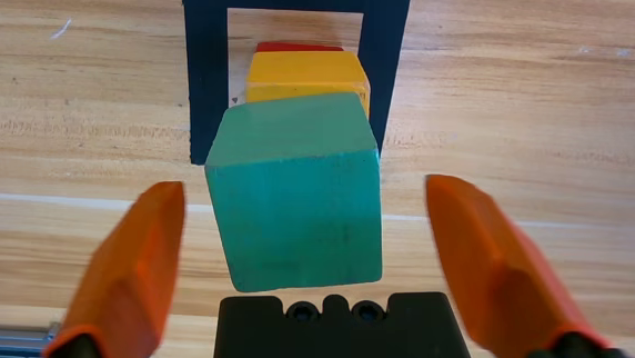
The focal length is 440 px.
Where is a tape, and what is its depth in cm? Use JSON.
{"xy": [209, 66], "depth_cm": 21.3}
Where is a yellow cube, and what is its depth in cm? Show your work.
Pixel: (305, 78)
Edge pixels: (250, 69), (368, 82)
Size in pixels = sqrt((368 - 250)^2 + (82 - 69)^2) = 119 px
True size: about 4.0 cm
Distance = focal length * true size / size in pixels = 440 * 4.0 / 119 = 14.8 cm
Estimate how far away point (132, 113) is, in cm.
22.7
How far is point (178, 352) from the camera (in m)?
0.318
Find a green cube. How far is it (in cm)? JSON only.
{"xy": [295, 191], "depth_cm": 10.1}
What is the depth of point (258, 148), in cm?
10.3
